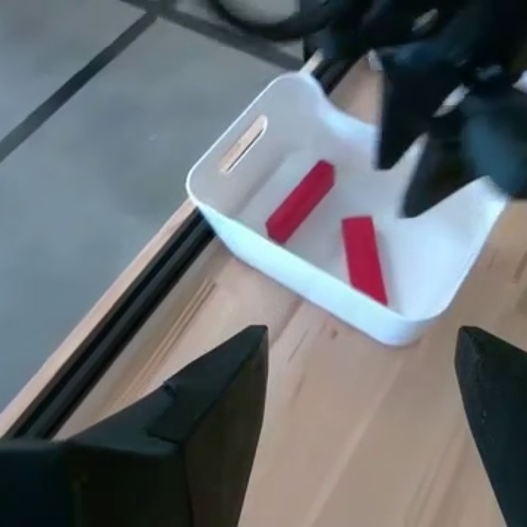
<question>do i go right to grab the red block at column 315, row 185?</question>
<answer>No</answer>
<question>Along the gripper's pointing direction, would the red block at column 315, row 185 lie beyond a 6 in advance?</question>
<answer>Yes</answer>
